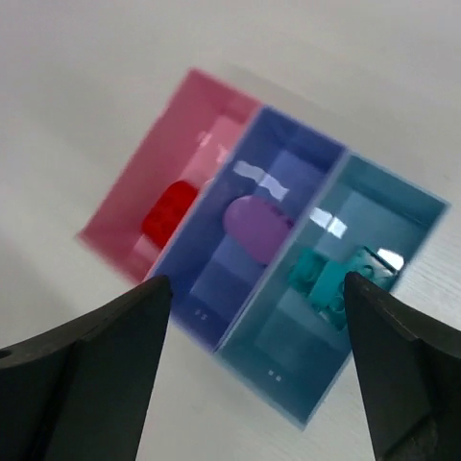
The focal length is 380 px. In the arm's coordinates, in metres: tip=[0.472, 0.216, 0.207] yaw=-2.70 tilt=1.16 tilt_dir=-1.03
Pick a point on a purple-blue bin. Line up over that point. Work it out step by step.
Purple-blue bin: pixel (281, 162)
Where the gripper would land: (312, 310)
Gap right in the image ≈ -0.021 m
Gap up in the image ≈ 0.131 m
Image right, in the arm's axes = (cos(yaw), sin(yaw)) = (cos(-2.70), sin(-2.70)) = (-0.904, -0.427)
Image up, in the arm's axes = (-sin(yaw), cos(yaw)) = (0.427, -0.904)
Move = gap right × image right + gap up × image up = -0.021 × (-0.904, -0.427) + 0.131 × (0.427, -0.904) = (0.075, -0.109) m
New position = tip + move = (0.472, 0.216) + (0.075, -0.109) = (0.547, 0.107) m
Length of the move = √(0.075² + (-0.109)²) = 0.132 m
Lined up before the move (within 0.02 m)? 0.132 ≥ 0.02, so no
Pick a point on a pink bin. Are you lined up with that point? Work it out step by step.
Pink bin: pixel (187, 144)
Where the gripper would land: (312, 310)
Gap right in the image ≈ -0.106 m
Gap up in the image ≈ 0.153 m
Image right, in the arm's axes = (cos(yaw), sin(yaw)) = (cos(-2.70), sin(-2.70)) = (-0.904, -0.427)
Image up, in the arm's axes = (-sin(yaw), cos(yaw)) = (0.427, -0.904)
Move = gap right × image right + gap up × image up = -0.106 × (-0.904, -0.427) + 0.153 × (0.427, -0.904) = (0.161, -0.093) m
New position = tip + move = (0.472, 0.216) + (0.161, -0.093) = (0.633, 0.123) m
Length of the move = √(0.161² + (-0.093)²) = 0.186 m
Lined up (within 0.02 m)? 0.186 ≥ 0.02, so no
